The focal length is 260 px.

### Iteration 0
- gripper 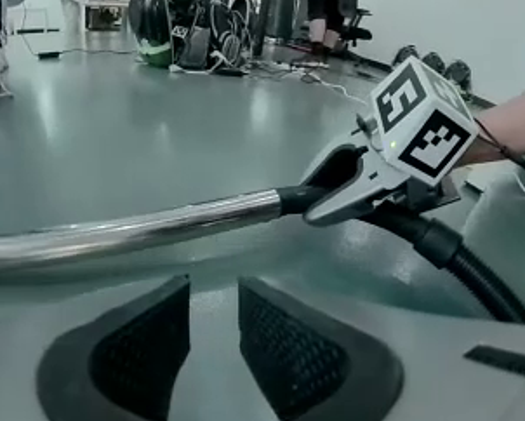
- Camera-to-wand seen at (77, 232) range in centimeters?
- Approx. 22.3 cm.
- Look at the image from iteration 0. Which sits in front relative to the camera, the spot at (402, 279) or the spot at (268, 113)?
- The spot at (402, 279).

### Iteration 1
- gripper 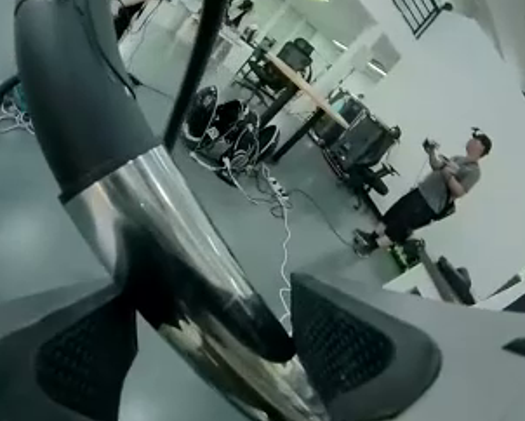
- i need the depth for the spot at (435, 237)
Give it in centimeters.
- Approx. 358.2 cm.
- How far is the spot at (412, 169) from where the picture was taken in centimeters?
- Approx. 394.6 cm.
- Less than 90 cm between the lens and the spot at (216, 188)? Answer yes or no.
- No.

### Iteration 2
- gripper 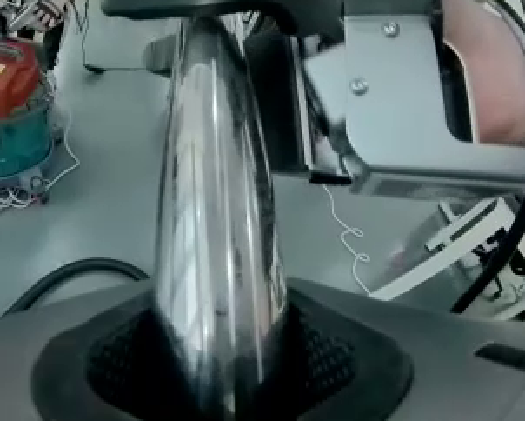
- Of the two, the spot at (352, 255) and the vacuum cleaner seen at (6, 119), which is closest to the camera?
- The vacuum cleaner seen at (6, 119).
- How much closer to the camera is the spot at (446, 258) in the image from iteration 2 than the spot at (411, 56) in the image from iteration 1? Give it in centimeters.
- 353.9 cm.
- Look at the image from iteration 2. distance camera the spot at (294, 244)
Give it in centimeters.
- Approx. 124.6 cm.
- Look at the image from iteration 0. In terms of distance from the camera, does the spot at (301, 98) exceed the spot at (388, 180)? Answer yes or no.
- Yes.
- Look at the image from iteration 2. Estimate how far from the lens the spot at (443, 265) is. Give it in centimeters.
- Approx. 83.1 cm.
